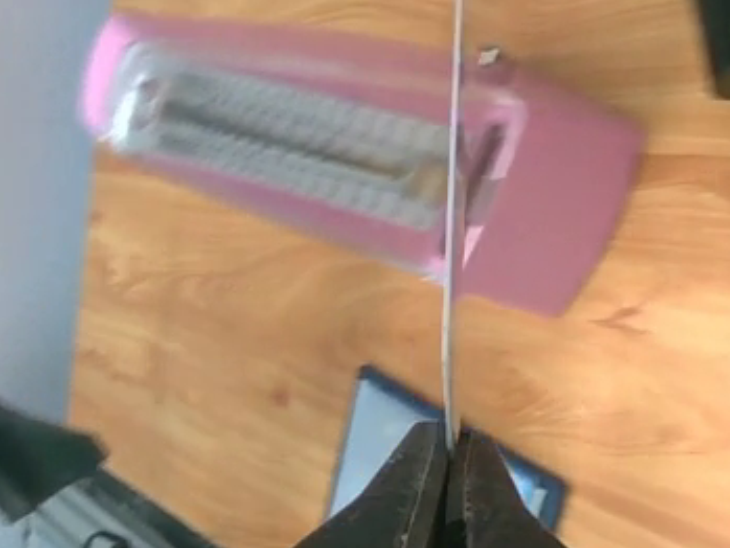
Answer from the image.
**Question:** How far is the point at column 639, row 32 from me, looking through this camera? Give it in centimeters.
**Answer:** 37.5

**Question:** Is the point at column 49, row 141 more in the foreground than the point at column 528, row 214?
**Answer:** No

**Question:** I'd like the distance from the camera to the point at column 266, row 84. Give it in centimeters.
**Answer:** 30.7

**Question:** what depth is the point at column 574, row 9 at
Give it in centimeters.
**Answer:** 40.5

